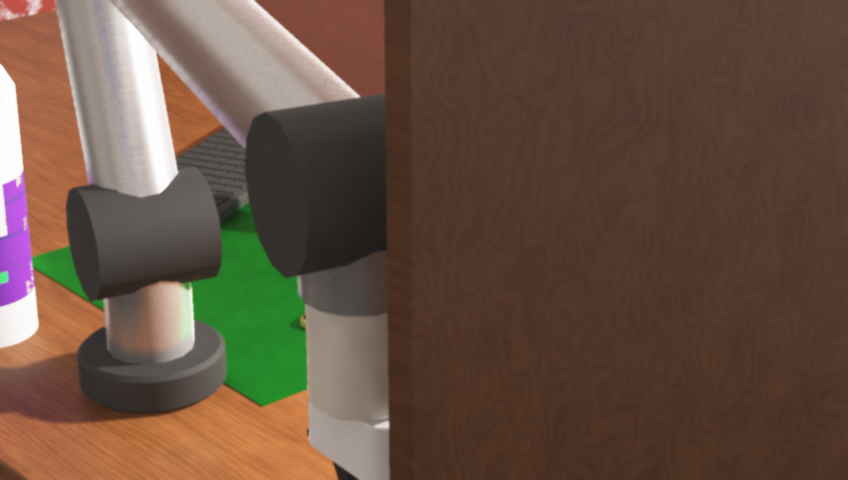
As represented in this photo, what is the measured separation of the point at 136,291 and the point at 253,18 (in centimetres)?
37.6

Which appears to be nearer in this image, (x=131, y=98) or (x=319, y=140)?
(x=319, y=140)

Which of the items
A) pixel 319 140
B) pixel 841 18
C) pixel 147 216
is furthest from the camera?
pixel 147 216

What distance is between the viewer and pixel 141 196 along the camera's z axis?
4.665ft

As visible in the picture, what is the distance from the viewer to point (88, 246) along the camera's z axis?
55.91 inches

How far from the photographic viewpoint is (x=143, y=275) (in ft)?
4.667

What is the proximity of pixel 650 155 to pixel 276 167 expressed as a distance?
0.712 ft

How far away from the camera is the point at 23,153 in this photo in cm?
204.5

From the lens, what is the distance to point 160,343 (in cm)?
146.1

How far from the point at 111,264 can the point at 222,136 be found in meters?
0.657

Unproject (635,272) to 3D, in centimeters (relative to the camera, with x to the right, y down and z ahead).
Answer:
(12.6, 1.9, 103.5)

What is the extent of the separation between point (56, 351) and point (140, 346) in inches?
5.67

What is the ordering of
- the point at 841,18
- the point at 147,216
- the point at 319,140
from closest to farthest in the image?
the point at 319,140 < the point at 841,18 < the point at 147,216

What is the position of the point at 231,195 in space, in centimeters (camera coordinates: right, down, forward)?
(-20.7, -4.8, 187.3)

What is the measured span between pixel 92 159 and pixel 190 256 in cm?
11.3

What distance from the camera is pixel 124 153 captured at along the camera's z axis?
4.659ft

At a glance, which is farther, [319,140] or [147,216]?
[147,216]

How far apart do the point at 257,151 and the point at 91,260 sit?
452 mm

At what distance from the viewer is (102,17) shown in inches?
55.74

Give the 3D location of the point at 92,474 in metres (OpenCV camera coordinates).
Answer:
(-0.261, 0.185, 1.370)

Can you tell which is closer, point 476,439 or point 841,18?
point 476,439

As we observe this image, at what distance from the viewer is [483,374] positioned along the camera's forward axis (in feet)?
3.174

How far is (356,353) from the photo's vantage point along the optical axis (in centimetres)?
102.1
